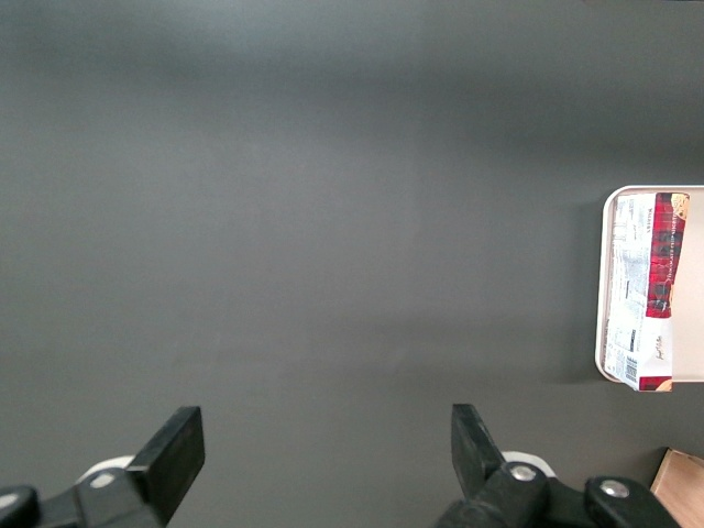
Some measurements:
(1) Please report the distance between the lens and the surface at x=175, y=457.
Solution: 117 mm
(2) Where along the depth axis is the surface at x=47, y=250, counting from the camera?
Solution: 554 mm
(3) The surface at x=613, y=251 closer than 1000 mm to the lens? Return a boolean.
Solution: true
